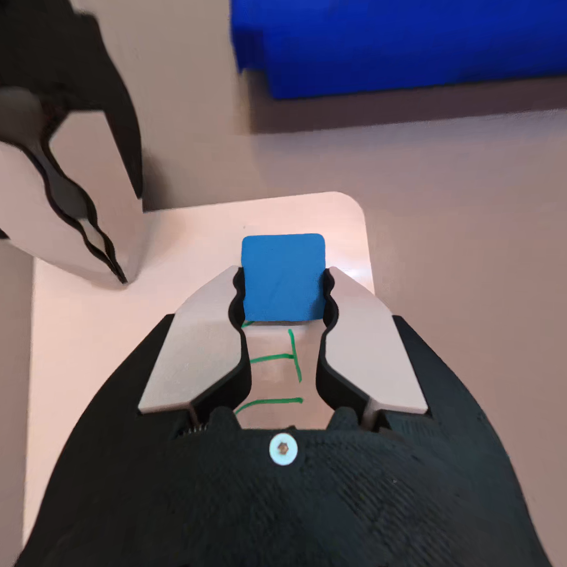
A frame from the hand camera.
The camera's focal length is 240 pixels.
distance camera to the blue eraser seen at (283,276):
5 inches
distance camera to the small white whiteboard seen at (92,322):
6 inches
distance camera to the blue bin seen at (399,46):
5 inches
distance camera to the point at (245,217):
7 inches
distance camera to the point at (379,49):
6 inches
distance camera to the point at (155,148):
7 inches
